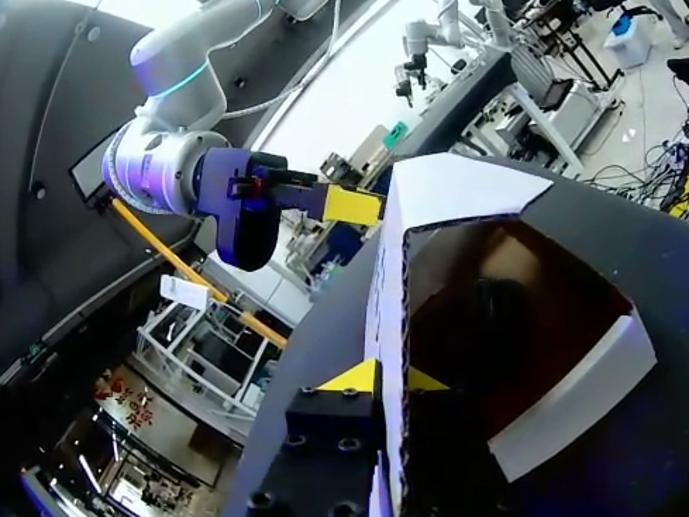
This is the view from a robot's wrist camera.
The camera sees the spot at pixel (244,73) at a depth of 150 inches.
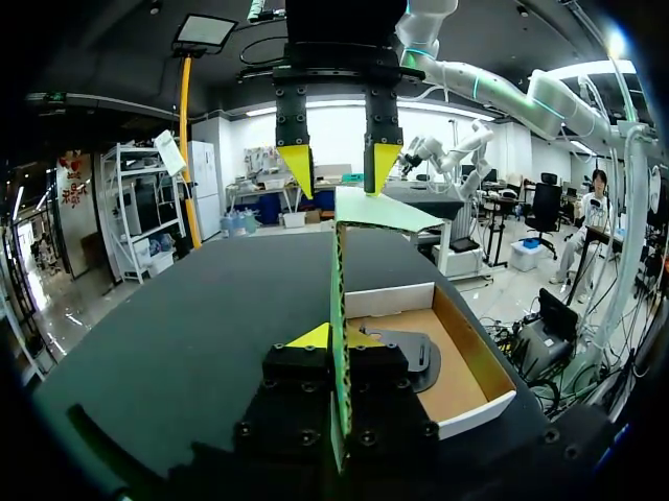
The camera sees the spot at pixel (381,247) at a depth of 21 inches.
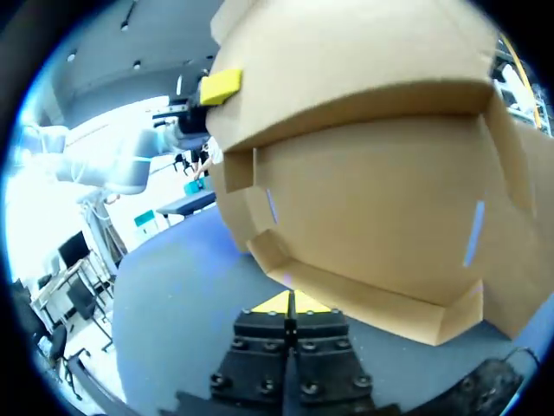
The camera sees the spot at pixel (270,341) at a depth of 3 inches.
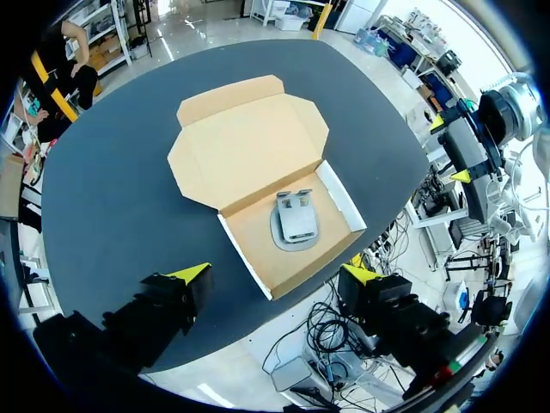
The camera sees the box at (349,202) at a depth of 11 inches.
